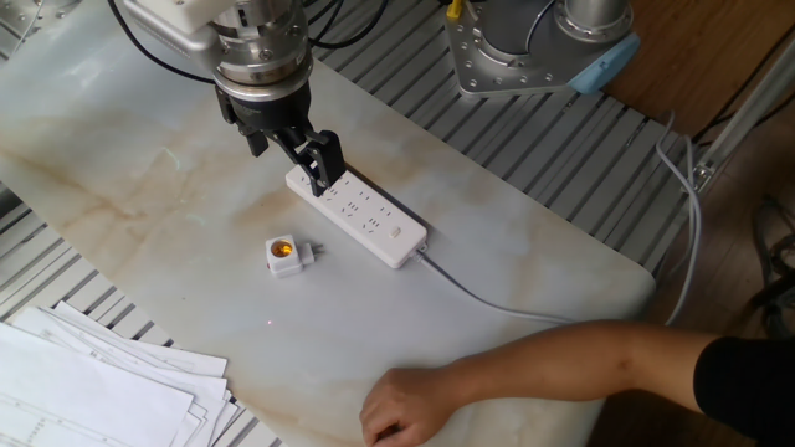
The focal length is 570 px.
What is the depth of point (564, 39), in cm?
85.2
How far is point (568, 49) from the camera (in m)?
0.860
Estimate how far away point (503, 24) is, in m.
0.947
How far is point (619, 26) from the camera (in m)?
0.818
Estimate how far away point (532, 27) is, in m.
0.907
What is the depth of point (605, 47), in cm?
83.8
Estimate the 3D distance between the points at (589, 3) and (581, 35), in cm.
5.5
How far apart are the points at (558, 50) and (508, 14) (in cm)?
10.9
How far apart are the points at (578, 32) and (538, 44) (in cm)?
8.9
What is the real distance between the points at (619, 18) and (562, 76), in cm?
13.4
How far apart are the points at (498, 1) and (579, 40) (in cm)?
16.4
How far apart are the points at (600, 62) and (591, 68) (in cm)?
1.5
